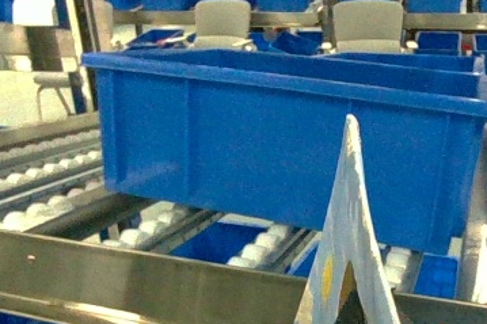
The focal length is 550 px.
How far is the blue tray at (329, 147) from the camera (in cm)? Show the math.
Actual size ≈ 43.7 cm
Edges: (103, 120), (474, 165)
Apparent size = √((474 − 103)² + (165 − 120)²) = 374 px
Depth = focal length × actual size / apparent size = 550 × 43.7 / 374 = 64.3 cm
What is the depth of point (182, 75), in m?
0.603
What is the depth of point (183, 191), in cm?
66.2
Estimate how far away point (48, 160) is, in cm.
106.4
